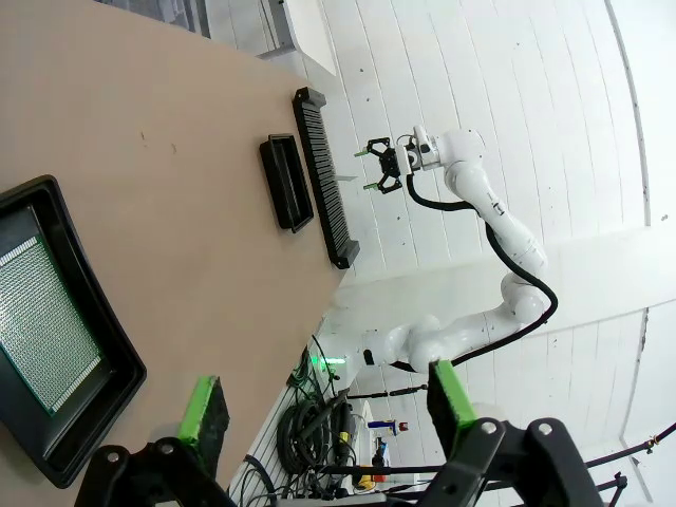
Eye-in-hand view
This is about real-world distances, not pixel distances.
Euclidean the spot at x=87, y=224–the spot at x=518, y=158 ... 6.9 ft.
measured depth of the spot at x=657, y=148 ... 5.3 ft.
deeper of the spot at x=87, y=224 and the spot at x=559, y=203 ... The spot at x=559, y=203.
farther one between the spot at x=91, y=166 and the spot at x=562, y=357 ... The spot at x=562, y=357.
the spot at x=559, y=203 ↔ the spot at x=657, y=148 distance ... 2.5 ft.
